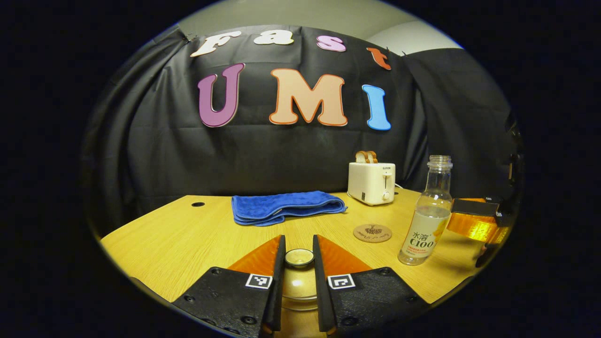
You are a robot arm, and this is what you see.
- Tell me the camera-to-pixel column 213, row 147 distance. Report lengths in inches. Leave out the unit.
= 22.8
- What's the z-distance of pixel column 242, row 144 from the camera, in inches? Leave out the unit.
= 23.3
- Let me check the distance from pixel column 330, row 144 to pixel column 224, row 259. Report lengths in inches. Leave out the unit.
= 23.8
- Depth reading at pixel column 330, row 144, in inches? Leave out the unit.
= 25.2
